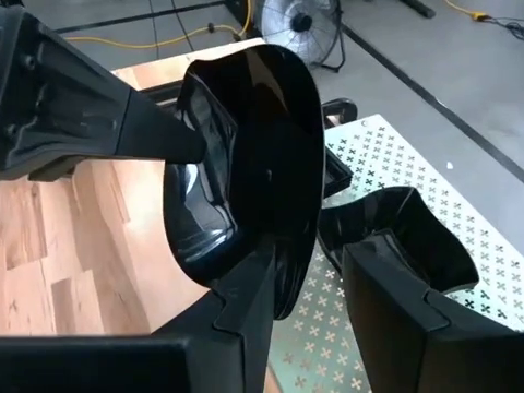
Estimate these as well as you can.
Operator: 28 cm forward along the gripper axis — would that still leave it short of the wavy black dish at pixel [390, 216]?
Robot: no
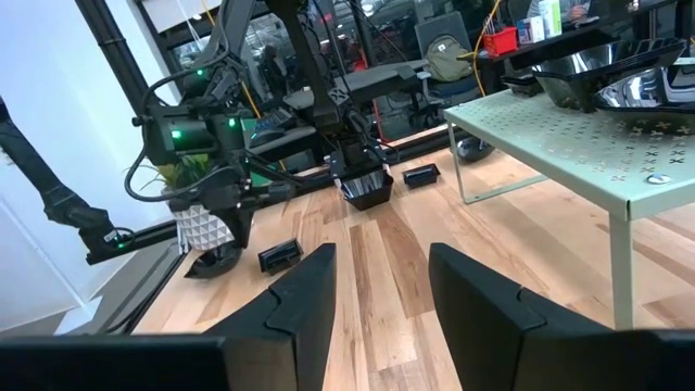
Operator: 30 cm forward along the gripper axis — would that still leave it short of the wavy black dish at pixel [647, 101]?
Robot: no
